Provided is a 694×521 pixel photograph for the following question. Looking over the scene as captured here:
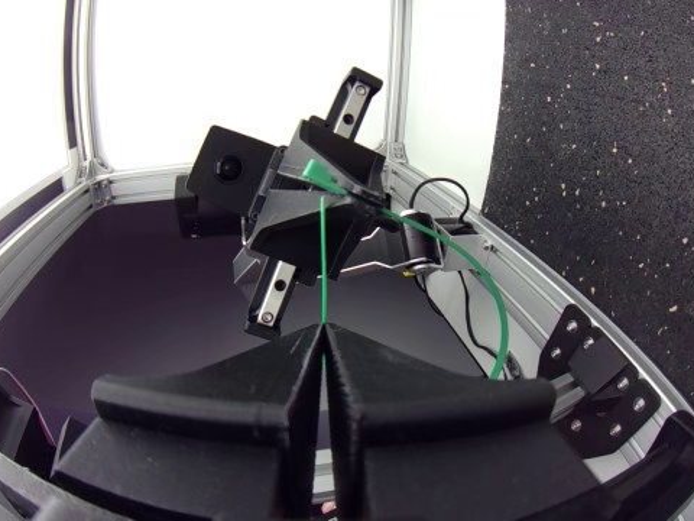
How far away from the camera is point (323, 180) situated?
9.6 cm

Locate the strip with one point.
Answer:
(321, 261)

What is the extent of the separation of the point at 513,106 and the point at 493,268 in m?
0.226

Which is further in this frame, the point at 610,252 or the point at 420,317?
the point at 420,317

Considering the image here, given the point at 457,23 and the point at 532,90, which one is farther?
the point at 457,23

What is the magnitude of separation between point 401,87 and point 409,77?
0.113 ft

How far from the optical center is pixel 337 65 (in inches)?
26.12

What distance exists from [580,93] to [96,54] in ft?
3.016

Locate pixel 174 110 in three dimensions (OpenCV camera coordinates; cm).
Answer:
(-39.2, -34.0, 62.0)

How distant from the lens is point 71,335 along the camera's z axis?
627 millimetres

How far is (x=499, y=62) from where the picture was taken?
383mm

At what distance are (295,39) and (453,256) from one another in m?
0.575

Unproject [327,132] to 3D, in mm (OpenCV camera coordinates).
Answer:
(-9, -64, 157)

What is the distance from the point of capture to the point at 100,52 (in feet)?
1.590

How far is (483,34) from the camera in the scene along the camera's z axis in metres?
0.396

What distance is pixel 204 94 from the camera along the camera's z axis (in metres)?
0.622

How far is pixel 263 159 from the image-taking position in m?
0.182

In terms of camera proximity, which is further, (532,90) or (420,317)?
(420,317)
